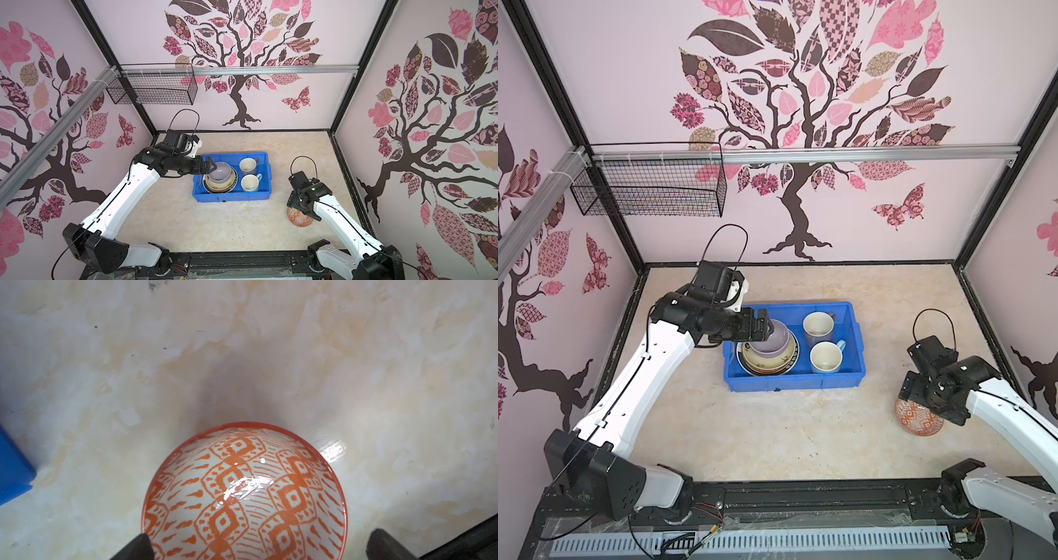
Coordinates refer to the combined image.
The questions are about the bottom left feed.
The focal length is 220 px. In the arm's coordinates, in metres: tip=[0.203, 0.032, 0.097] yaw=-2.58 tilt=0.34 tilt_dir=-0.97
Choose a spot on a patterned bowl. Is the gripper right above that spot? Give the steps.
Patterned bowl: pixel (247, 489)
Spot straight below the gripper: (260, 473)
Offset right in the image ≈ -0.010 m
Offset up in the image ≈ -0.012 m
Image right, in the arm's axes = (cos(yaw), sin(yaw)) = (cos(-2.58), sin(-2.58)) = (-0.846, -0.533)
Image up, in the arm's axes = (-sin(yaw), cos(yaw)) = (0.533, -0.846)
Move = offset right × image right + offset up × image up = -0.010 × (-0.846, -0.533) + (-0.012) × (0.533, -0.846) = (0.002, 0.015) m
New position = tip + move = (0.203, 0.032) + (0.002, 0.015) = (0.205, 0.047) m
Distance to move = √(0.002² + 0.015²) = 0.015 m
Lined up (within 0.02 m)? 0.015 < 0.02, so yes
